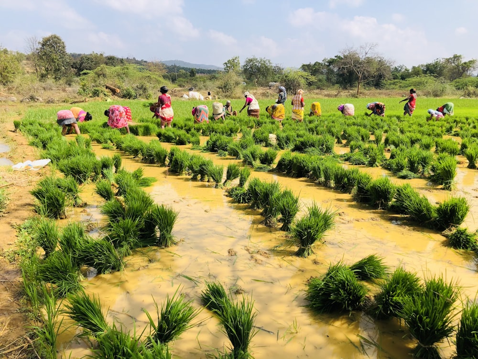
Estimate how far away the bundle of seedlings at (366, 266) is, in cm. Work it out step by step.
Edge pixels: (356, 276), (382, 258)
True size ≈ 24.6 cm
Size in the image = √((382 − 356)² + (276 − 258)²) = 32 px
Focal length ≈ 310 px
Distance = focal length × true size / size in the image = 310 × 24.6 / 32 = 238.3 cm
